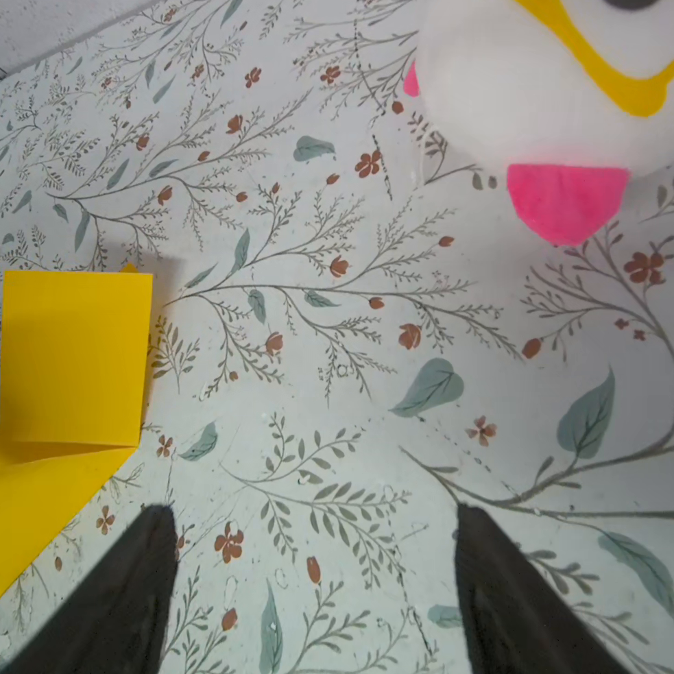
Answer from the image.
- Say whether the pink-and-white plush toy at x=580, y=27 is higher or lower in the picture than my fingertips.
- higher
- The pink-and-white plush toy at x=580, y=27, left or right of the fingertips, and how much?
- right by 0.083 m
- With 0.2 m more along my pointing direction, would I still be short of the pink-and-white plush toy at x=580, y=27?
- no
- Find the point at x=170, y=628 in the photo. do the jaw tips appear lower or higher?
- higher
